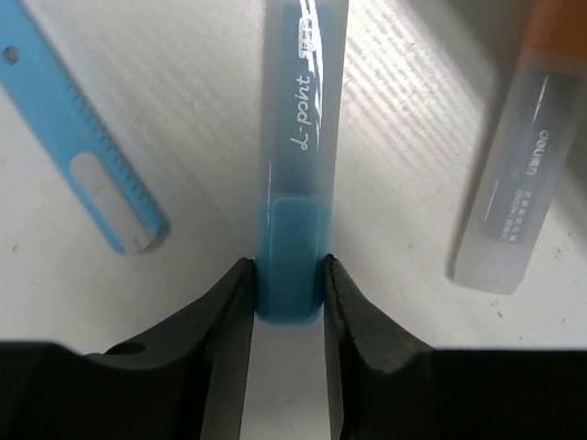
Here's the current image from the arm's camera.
The estimated depth of the blue marker seen at (299, 115) from the camera is 13.1 cm.
Between the flat light-blue stick seen at (58, 115) and pixel (111, 80), the distance is 1.9 cm.
The Euclidean distance from pixel (69, 91) to the orange-capped marker seen at (544, 115) measures 14.3 cm.
Measured in 3D, the distance from the blue marker seen at (299, 115) to pixel (281, 270) is 4.8 cm.
